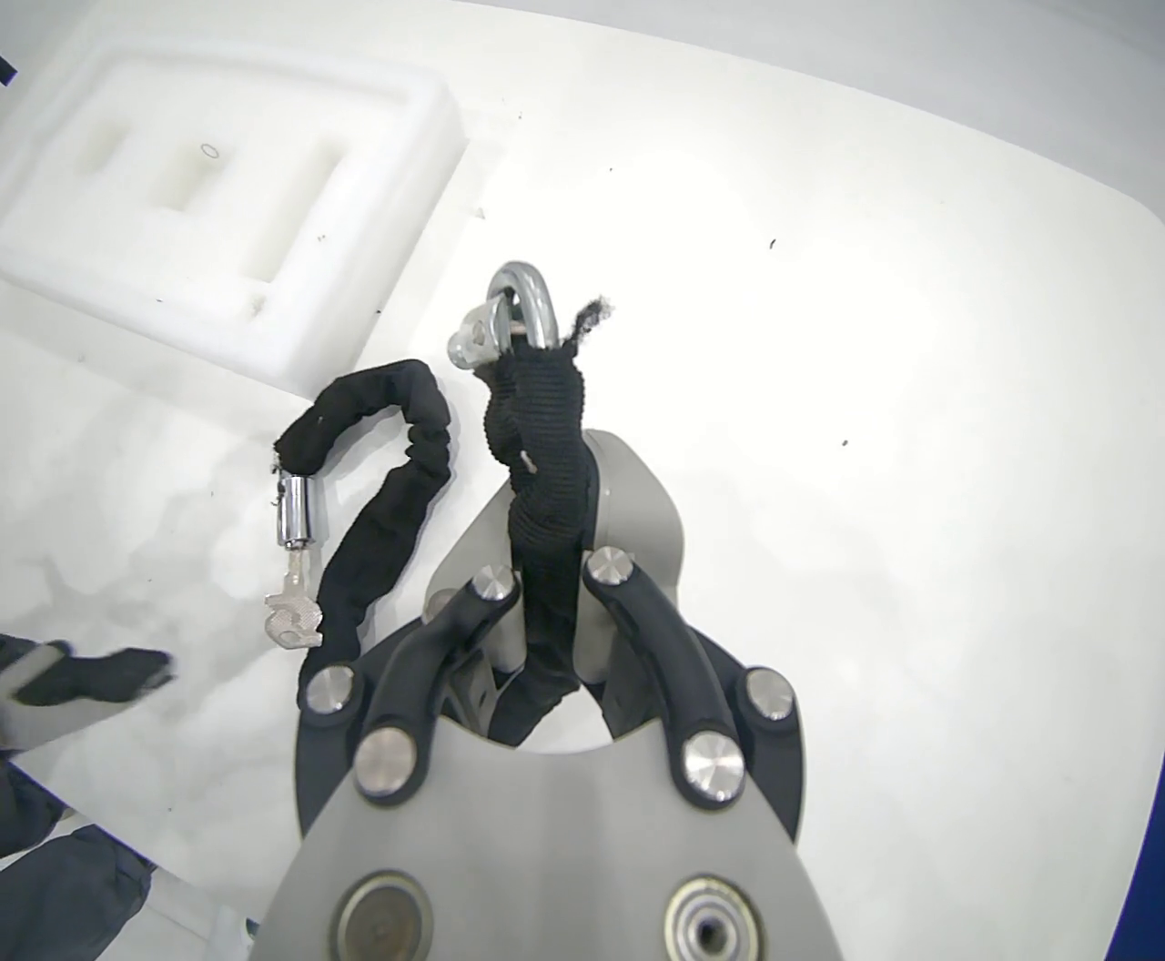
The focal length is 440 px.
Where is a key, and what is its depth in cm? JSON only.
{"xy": [293, 622], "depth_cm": 21.4}
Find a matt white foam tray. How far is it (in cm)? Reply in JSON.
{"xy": [237, 205], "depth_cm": 24.4}
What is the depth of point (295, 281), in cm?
22.9
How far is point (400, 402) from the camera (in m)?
0.237
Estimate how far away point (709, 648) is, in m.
0.078
